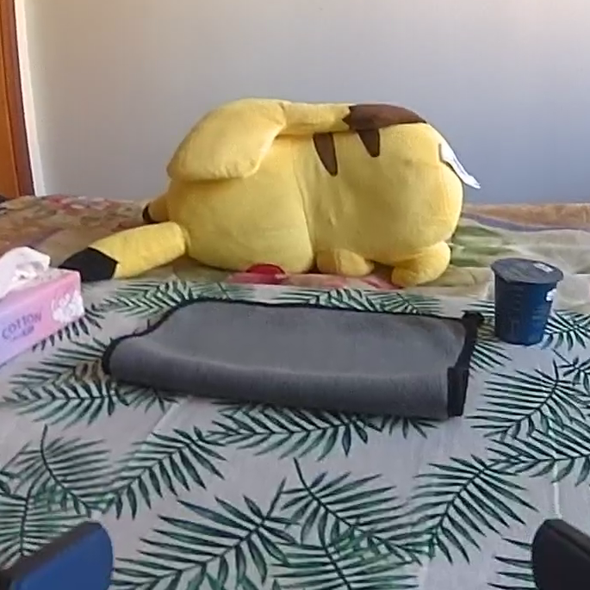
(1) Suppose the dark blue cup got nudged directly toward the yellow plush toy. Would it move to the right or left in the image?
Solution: left
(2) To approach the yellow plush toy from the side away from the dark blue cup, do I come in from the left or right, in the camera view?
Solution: left
